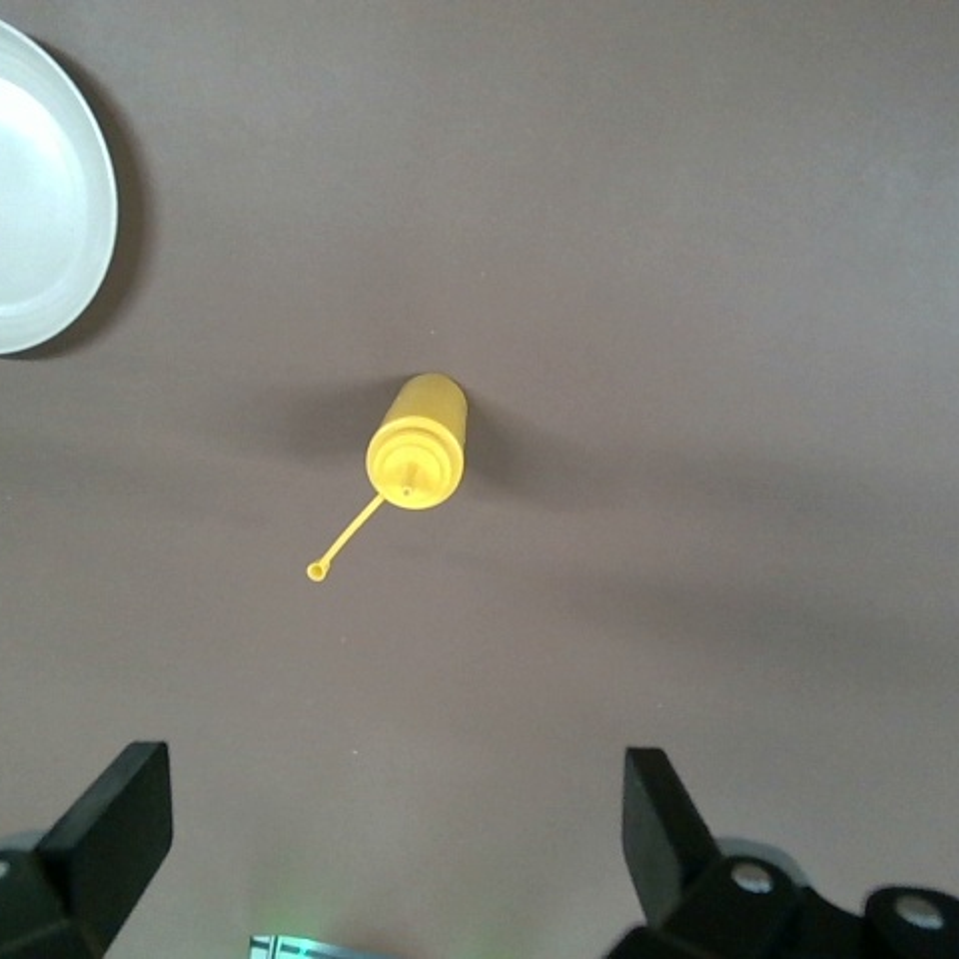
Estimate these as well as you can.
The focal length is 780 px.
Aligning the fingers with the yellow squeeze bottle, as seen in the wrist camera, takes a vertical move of 5.2 centimetres up.
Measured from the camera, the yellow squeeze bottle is 35.8 centimetres away.
